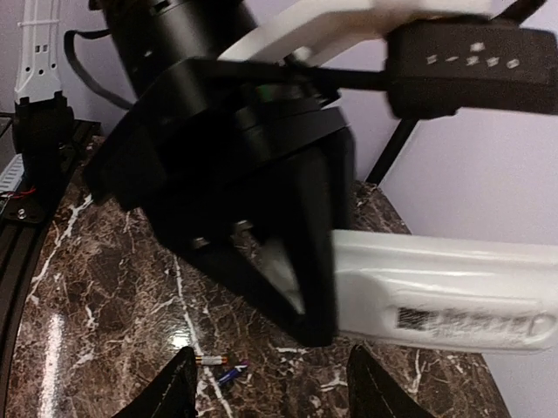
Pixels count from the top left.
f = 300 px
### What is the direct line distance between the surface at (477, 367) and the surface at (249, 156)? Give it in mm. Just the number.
576

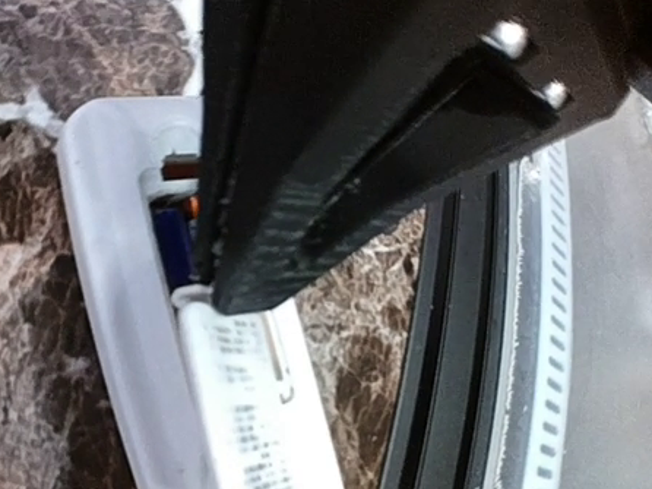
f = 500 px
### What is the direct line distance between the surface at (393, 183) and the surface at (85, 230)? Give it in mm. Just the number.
62

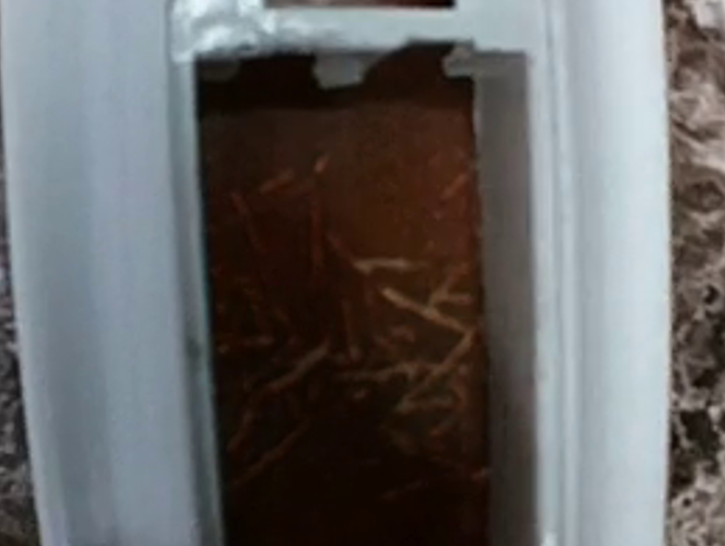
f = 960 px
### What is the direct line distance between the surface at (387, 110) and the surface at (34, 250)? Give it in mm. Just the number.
26

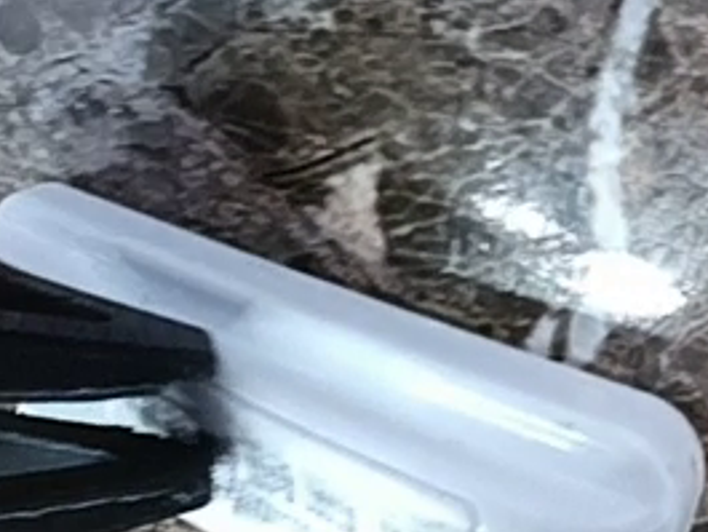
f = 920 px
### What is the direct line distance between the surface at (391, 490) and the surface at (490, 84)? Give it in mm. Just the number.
53

